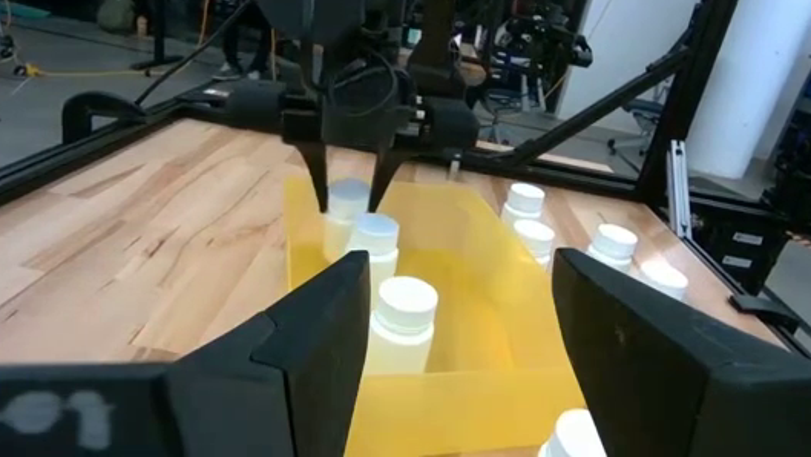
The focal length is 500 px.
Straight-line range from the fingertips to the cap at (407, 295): 190mm.
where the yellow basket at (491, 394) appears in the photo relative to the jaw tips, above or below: Below.
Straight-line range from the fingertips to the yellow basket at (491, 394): 180mm.
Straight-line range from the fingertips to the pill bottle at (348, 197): 325mm.
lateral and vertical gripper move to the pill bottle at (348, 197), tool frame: Left 74mm, down 99mm.
